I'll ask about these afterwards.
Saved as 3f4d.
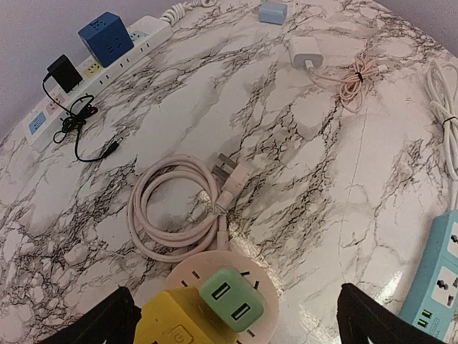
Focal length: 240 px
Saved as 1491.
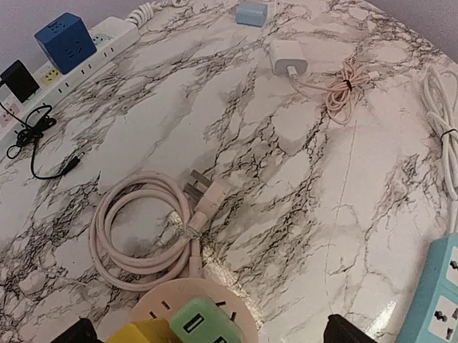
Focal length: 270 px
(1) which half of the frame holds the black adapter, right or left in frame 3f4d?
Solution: Left
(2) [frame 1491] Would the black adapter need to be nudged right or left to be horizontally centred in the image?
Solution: Right
